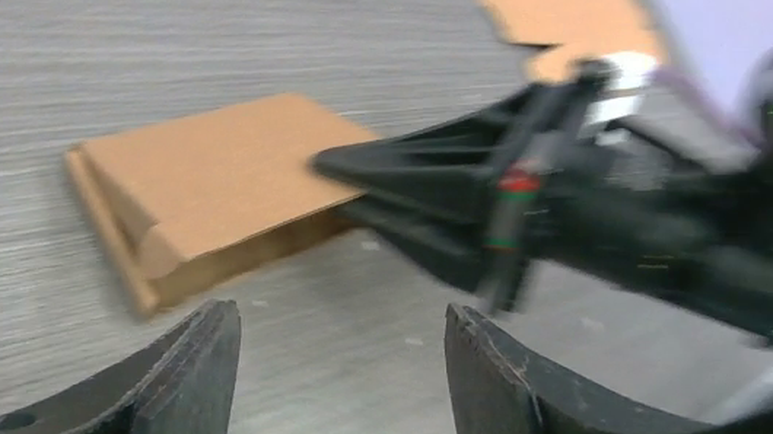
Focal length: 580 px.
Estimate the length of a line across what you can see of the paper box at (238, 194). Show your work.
Actual size ≈ 8.4 cm
Endpoints: (204, 113), (267, 261)
Size in the image = sqrt((267 - 204)^2 + (261 - 113)^2) = 161 px
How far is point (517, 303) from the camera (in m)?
0.252
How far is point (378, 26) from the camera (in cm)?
42.5
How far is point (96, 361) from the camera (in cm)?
25.2
